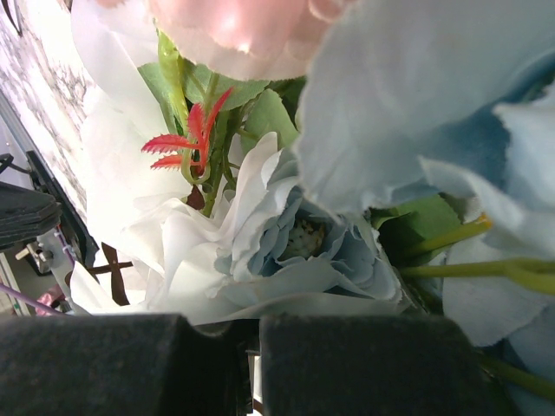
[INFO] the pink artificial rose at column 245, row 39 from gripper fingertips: 111 millimeters
